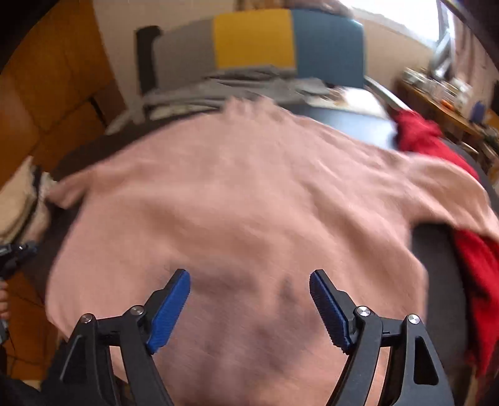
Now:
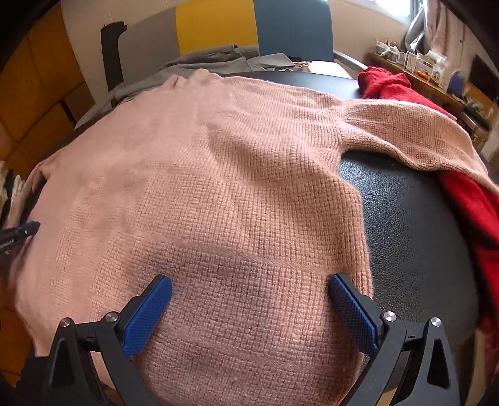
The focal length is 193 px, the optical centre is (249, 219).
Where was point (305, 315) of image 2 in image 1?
hidden
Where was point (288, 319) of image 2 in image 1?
hidden
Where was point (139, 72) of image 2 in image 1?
[176, 81]
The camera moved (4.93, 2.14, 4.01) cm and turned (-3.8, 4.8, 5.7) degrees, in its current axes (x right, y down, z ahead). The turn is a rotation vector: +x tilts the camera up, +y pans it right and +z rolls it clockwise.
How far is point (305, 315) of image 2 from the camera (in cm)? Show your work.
Match in image 1: hidden, so can't triangulate
Depth ≈ 10.2 cm
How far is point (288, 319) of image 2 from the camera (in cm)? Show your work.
Match in image 1: hidden, so can't triangulate
Depth ≈ 10.1 cm
